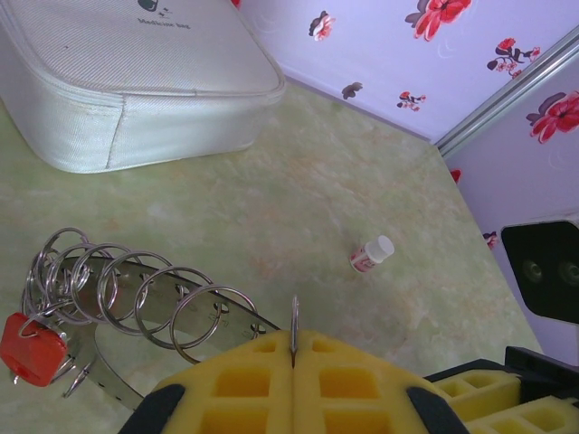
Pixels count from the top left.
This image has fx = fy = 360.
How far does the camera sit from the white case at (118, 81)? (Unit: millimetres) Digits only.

267

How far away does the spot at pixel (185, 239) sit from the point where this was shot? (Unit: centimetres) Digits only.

33.4

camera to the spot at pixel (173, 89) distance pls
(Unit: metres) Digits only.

0.299

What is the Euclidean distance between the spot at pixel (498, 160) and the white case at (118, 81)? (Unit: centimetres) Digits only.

75.6

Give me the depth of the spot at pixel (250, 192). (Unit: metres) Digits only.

0.414

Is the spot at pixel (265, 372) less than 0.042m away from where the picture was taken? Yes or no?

No

